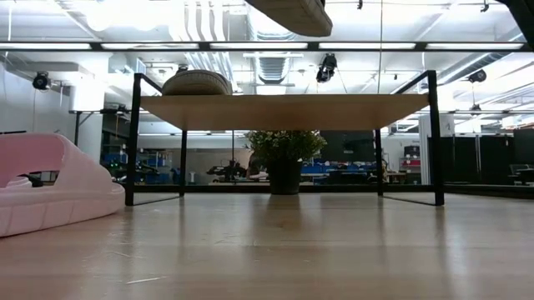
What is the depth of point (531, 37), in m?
0.413
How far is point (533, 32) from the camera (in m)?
0.407
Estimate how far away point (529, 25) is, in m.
0.409
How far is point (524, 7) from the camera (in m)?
0.405
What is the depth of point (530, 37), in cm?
41.7
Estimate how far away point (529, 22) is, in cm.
40.7
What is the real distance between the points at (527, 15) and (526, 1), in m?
0.020
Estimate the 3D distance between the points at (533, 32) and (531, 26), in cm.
0.9
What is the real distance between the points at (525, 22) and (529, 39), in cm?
2.6
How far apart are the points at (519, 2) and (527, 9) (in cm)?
1.9
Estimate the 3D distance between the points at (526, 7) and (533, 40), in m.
0.050
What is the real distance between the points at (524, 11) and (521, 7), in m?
0.008
